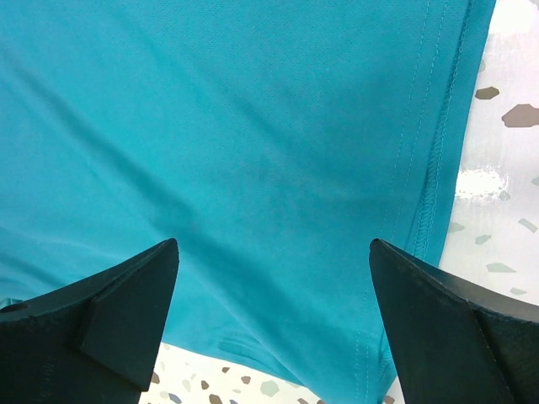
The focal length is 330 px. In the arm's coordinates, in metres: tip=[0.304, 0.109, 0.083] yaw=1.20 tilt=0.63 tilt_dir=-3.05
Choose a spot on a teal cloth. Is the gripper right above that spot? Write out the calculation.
Teal cloth: at (272, 134)
Spot straight below the gripper: (309, 200)
Gap right in the picture: about -0.024 m
Gap up in the picture: about 0.041 m
Picture right, in the arm's axes = (cos(yaw), sin(yaw)) = (cos(1.20), sin(1.20)) = (0.362, 0.932)
Picture up, in the arm's axes = (-sin(yaw), cos(yaw)) = (-0.932, 0.362)
Move = gap right * picture right + gap up * picture up = -0.024 * (0.362, 0.932) + 0.041 * (-0.932, 0.362) = (-0.047, -0.008) m
New position = tip + move = (0.304, 0.109) + (-0.047, -0.008) = (0.257, 0.101) m
Distance to move = sqrt((-0.047)^2 + (-0.008)^2) = 0.048 m
Lined up (within 0.02 m)? 0.048 >= 0.02, so no
